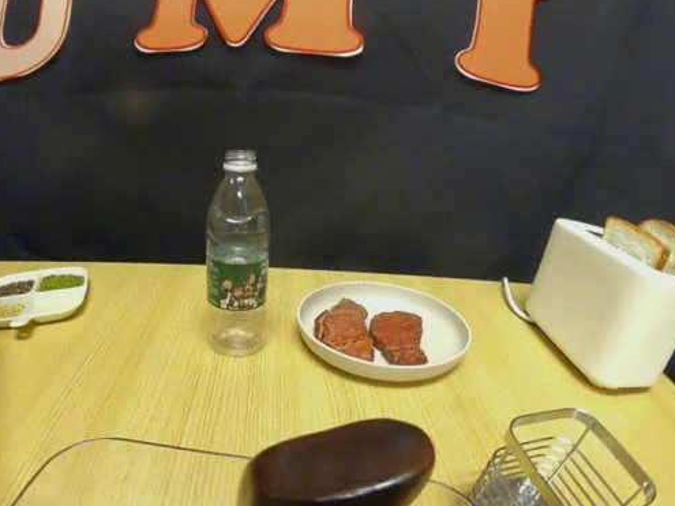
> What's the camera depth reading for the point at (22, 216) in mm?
Looks like 659 mm.
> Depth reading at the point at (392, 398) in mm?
The camera is 394 mm from the point at (392, 398).
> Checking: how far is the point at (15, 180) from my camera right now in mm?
Depth: 632 mm.
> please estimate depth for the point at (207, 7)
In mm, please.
It's 577 mm away.
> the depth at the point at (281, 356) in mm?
About 446 mm from the camera.
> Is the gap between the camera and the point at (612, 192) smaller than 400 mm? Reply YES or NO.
NO
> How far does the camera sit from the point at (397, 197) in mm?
That's 721 mm.
